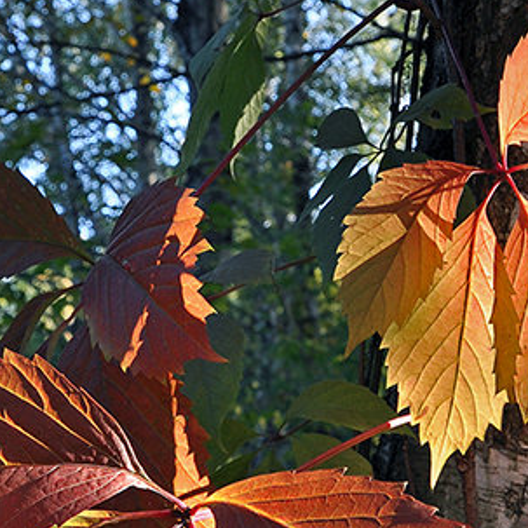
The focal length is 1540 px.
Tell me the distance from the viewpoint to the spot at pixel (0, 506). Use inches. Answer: Roughly 16.9 inches from the viewpoint.
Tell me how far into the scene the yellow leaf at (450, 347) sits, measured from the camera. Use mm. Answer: The yellow leaf at (450, 347) sits about 526 millimeters away.
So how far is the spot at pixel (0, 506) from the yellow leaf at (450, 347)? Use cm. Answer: I get 17.2 centimeters.
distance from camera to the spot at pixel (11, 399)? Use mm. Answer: Estimated at 445 millimeters.
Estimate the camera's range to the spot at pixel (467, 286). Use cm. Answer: Maybe 52.8 centimeters.
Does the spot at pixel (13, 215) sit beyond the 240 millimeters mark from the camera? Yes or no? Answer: Yes
